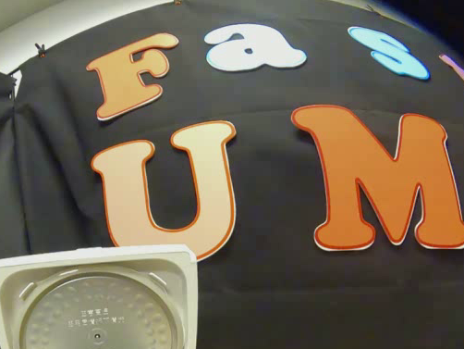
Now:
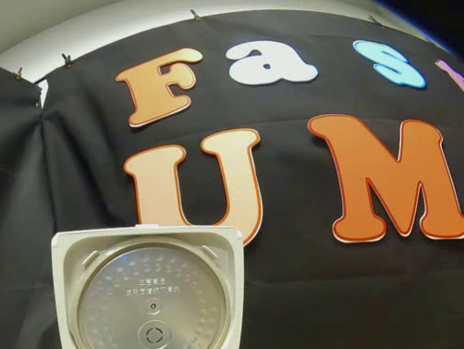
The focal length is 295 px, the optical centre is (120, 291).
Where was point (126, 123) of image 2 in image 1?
[94, 116]
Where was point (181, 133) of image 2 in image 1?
[151, 126]
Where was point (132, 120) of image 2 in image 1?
[100, 113]
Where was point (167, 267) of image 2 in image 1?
[110, 296]
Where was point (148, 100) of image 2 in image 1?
[118, 90]
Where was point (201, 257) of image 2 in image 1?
[147, 285]
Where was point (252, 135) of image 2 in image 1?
[227, 128]
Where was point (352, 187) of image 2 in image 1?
[339, 188]
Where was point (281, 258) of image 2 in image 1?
[255, 265]
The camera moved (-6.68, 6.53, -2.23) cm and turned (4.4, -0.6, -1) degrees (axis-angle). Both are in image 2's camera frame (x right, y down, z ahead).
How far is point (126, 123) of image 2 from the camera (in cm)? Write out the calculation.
Same point in image 1: (94, 116)
Lens distortion: too large to triangulate
Estimated depth ~ 71.6 cm
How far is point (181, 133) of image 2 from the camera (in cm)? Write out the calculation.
Same point in image 1: (151, 126)
Lens distortion: too large to triangulate
Estimated depth ~ 61.5 cm
